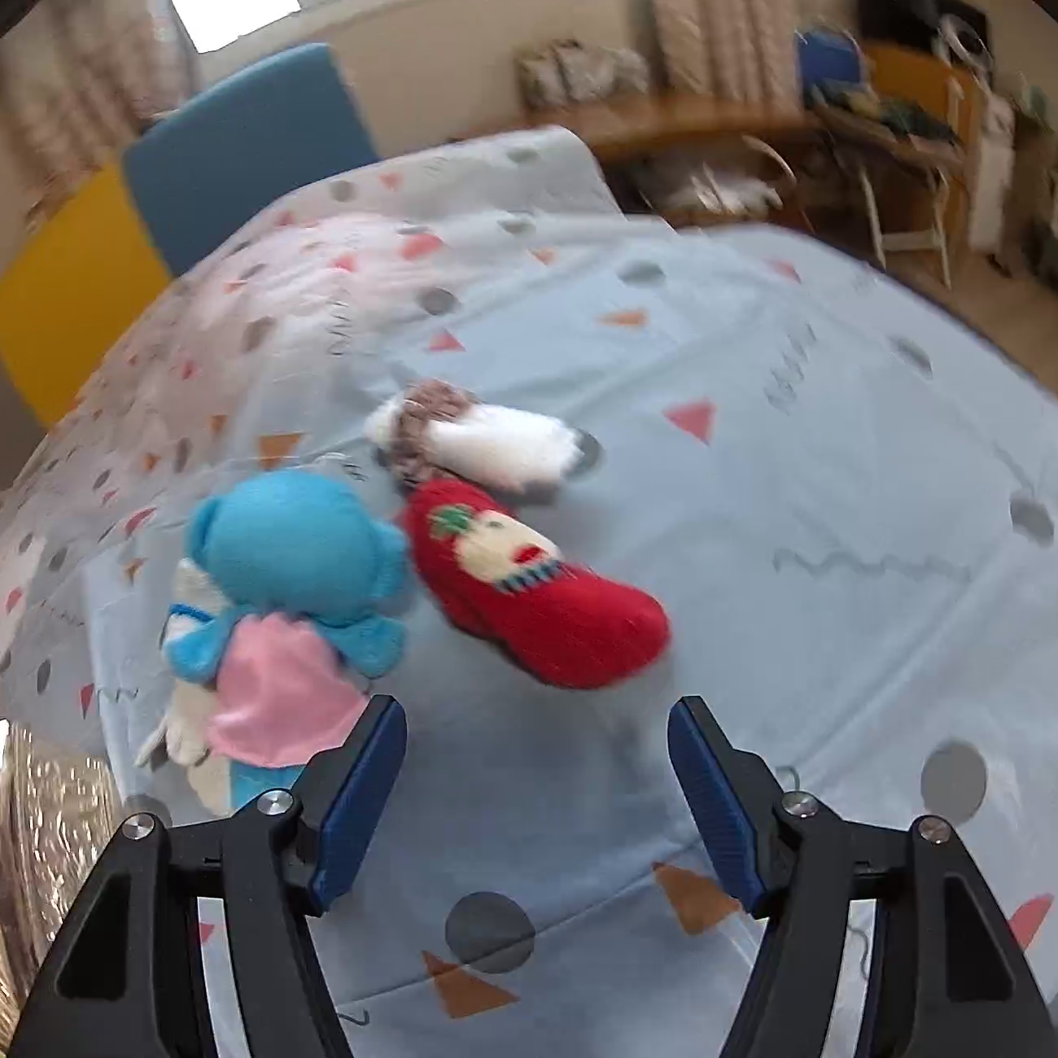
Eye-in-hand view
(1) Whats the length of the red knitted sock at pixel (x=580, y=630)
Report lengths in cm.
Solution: 9.8 cm.
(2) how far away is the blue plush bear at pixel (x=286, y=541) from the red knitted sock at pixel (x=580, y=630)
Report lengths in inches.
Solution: 4.1 in.
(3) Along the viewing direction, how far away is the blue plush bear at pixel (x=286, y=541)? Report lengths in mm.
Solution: 159 mm.
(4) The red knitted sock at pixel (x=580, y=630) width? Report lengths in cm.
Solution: 3.9 cm.
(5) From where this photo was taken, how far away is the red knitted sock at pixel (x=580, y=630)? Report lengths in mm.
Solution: 155 mm.
